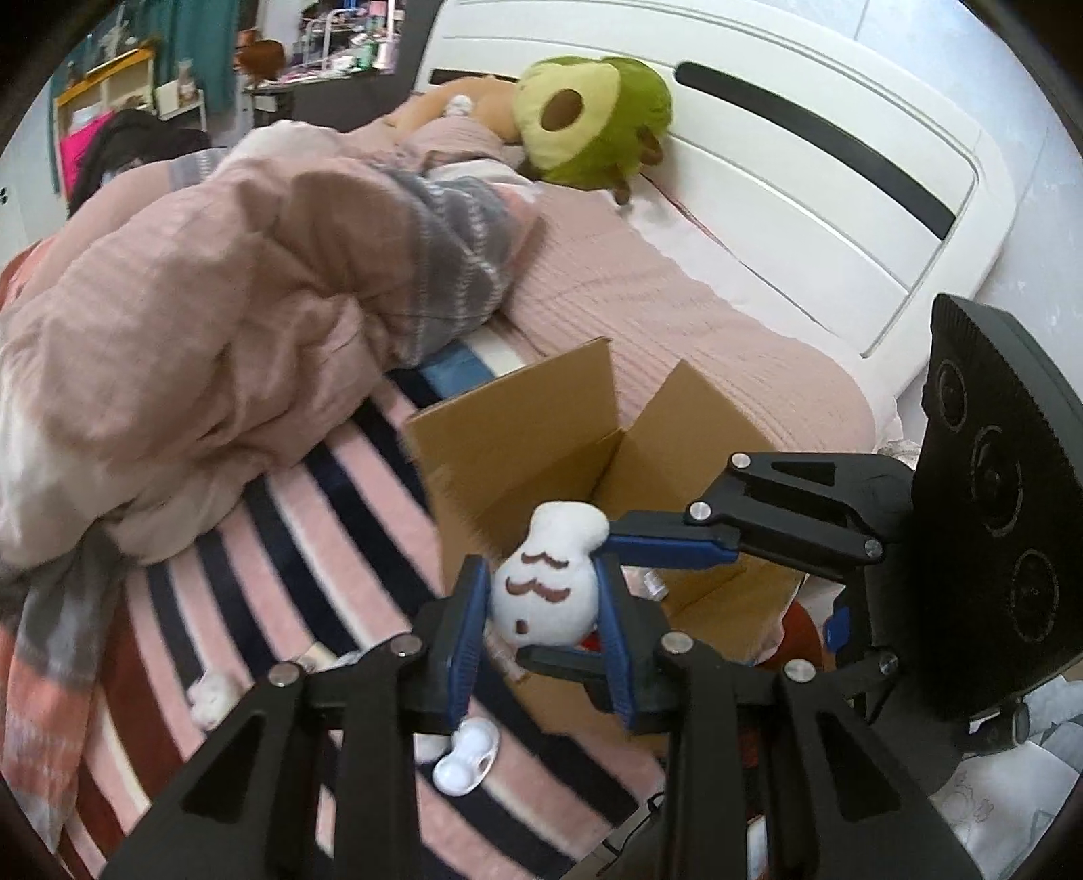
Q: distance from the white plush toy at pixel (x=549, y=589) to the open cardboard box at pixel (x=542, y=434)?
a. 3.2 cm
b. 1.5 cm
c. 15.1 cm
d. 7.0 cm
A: c. 15.1 cm
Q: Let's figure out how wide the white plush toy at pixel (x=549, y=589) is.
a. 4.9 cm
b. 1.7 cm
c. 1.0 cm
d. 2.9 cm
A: d. 2.9 cm
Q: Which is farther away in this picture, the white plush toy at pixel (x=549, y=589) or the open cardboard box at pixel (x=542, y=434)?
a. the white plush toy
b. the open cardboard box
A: b. the open cardboard box
